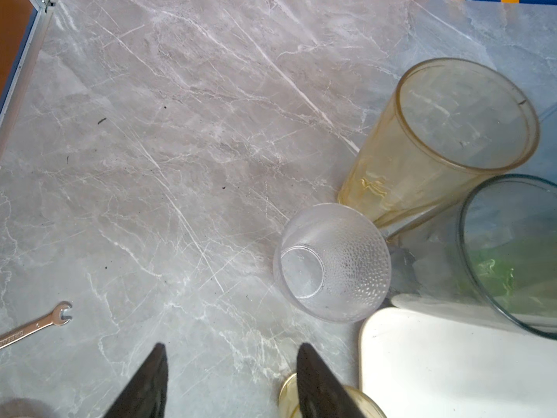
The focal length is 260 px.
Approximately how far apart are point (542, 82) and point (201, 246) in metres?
0.482

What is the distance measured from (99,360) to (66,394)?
0.123 feet

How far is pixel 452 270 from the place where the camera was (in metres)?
0.167

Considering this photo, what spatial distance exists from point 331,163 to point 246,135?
0.106 metres

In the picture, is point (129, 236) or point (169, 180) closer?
point (129, 236)

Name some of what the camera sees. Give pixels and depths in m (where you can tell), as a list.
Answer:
- small wrench [2,341]: 0.207 m
- marble table [152,163]: 0.285 m
- short clear glass [334,264]

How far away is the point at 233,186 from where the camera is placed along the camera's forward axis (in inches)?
11.61

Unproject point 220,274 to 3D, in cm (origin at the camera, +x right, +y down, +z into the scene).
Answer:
(-6.2, 6.4, 26.5)

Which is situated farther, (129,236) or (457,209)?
(129,236)

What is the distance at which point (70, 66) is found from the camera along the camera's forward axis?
30.3cm

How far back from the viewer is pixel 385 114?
0.634 ft

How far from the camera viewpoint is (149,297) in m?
0.246

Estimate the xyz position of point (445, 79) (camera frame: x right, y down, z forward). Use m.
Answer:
(0.113, -0.084, 0.206)

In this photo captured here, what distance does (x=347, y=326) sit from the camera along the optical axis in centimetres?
27.4

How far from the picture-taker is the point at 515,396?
0.281 metres

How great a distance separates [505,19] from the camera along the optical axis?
0.438 m

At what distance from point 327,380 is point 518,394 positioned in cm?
30.9

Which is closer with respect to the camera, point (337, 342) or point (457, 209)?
point (457, 209)
